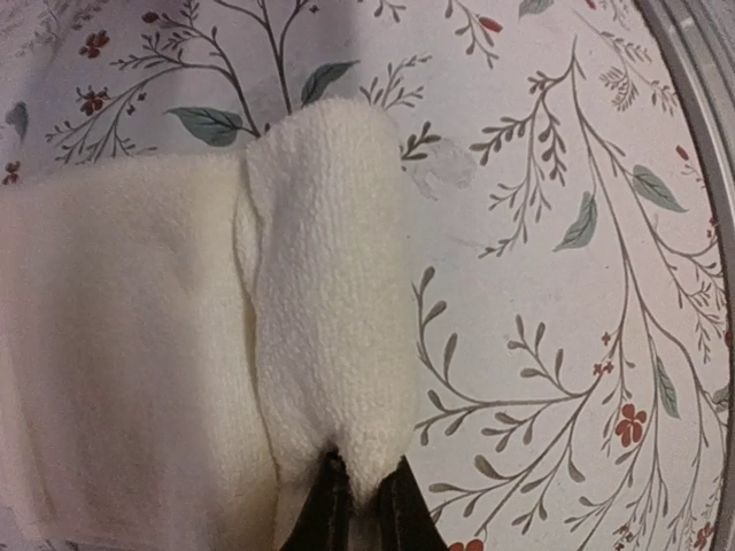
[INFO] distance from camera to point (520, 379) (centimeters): 11.5
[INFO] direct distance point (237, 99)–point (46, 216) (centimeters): 7.7
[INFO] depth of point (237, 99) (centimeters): 12.5
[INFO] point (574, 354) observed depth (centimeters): 11.7
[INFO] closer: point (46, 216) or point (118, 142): point (46, 216)
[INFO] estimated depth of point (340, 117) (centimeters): 8.5
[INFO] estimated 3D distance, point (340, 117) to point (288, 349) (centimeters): 5.4
